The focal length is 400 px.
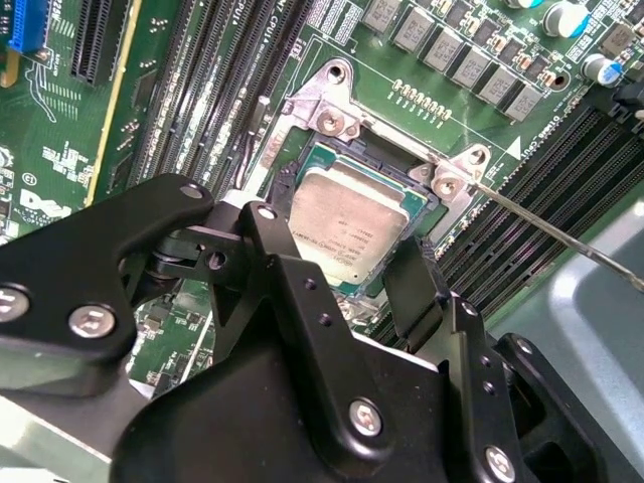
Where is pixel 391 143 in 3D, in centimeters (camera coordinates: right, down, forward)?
(2.4, -3.2, 13.4)

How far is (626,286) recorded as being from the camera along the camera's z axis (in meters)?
0.143

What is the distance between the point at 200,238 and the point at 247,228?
13mm

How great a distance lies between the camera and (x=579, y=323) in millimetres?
151

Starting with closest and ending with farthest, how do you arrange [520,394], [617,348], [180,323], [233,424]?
[233,424] → [520,394] → [617,348] → [180,323]

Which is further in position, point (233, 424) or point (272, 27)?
point (272, 27)

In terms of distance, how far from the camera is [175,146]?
136mm

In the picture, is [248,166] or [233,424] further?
[248,166]

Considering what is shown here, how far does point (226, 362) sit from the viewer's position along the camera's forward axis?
0.071 metres

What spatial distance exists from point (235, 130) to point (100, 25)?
0.047 meters

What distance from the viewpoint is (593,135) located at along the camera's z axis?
13.0 cm

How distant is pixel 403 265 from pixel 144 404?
106 mm

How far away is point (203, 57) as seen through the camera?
0.121 meters

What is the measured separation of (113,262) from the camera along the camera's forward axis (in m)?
0.073

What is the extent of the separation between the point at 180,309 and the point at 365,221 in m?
0.097

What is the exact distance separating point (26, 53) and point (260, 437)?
13.6 cm

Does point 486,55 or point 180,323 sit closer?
point 486,55

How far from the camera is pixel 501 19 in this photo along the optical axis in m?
0.114

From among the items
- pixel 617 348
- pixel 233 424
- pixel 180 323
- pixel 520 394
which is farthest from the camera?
pixel 180 323

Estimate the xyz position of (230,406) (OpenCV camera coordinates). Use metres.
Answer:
(-0.014, 0.026, 0.062)

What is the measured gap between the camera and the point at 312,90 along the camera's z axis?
0.411 ft

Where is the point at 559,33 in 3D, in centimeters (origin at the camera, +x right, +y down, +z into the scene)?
(6.7, -5.7, 11.0)

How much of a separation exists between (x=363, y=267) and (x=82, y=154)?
0.112 metres
